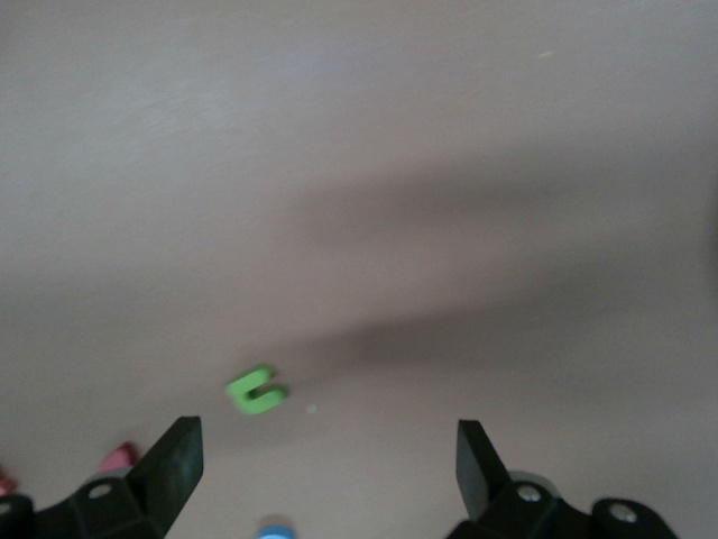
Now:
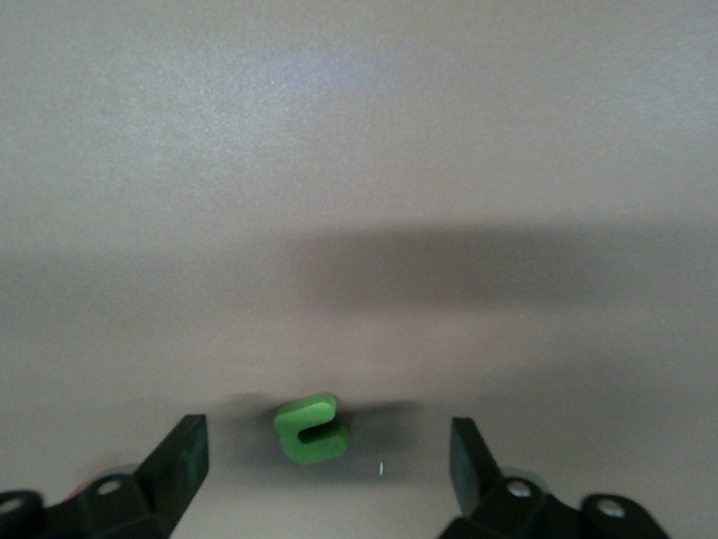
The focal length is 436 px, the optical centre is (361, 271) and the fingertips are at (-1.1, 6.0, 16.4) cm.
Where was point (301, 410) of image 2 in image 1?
[247, 377]
